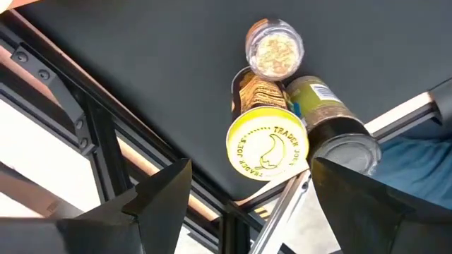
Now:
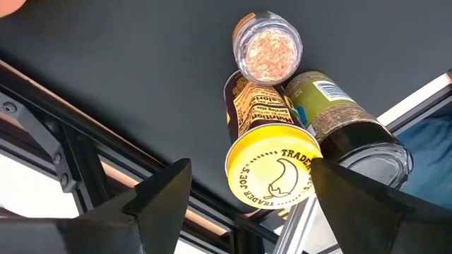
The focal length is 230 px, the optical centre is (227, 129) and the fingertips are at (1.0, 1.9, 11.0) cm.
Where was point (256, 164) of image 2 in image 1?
[252, 136]
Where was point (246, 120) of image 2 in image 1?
[248, 105]
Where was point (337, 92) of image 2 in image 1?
[329, 94]
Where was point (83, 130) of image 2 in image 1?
[103, 104]
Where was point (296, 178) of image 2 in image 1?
[283, 153]
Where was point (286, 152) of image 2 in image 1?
[277, 129]
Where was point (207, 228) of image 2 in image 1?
[200, 212]
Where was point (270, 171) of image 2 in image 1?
[263, 144]
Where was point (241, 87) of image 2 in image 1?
[248, 80]
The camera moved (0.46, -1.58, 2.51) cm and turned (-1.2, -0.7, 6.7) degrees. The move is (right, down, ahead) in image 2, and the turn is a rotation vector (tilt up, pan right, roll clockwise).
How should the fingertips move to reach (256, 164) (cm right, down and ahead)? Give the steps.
In image 1: (252, 136)
Lens distortion: small
Corrected for the turn = (252, 136) rotated by (1.2, 0.7, -6.7) degrees = (255, 128)
Shift in y = 128 - 164 = -36 px
Pixels from centre = 128 - 129 = -1 px
Depth = (focal length * move down - pixels from centre * move ahead) / shift = (230 * (-1.58) - (-1) * 2.51) / (-36) = (-363.4 - (-2.51)) / (-36) = -360.89 / (-36) = 10.0 cm
Right of the camera = (x - centre x) * depth / focal length = (256 - 227) * 10.0 / 230 = 1.3 cm
Down from the camera = (y - centre y) * depth / focal length = (164 - 129) * 10.0 / 230 = 1.5 cm
Offset = (right, down, depth) - fingertips = (1.3, 1.5, 10.0) - (1.0, 1.9, 11.0) = (0.3, -0.4, -1.0) cm
Between the fingers? yes
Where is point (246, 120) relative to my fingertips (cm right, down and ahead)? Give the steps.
In image 1: (248, 105)
Lens distortion: small
Corrected for the turn = (248, 105) rotated by (1.2, 0.7, -6.7) degrees = (248, 98)
Shift in y = 98 - 120 = -22 px
Pixels from centre = 98 - 129 = -31 px
Depth = (focal length * move down - pixels from centre * move ahead) / shift = (230 * (-1.58) - (-31) * 2.51) / (-22) = (-363.4 - (-77.81)) / (-22) = -285.59 / (-22) = 13.0 cm
Right of the camera = (x - centre x) * depth / focal length = (246 - 227) * 13.0 / 230 = 1.1 cm
Down from the camera = (y - centre y) * depth / focal length = (120 - 129) * 13.0 / 230 = -0.5 cm
Offset = (right, down, depth) - fingertips = (1.1, -0.5, 13.0) - (1.0, 1.9, 11.0) = (0.1, -2.4, 2.0) cm
Between the fingers? no
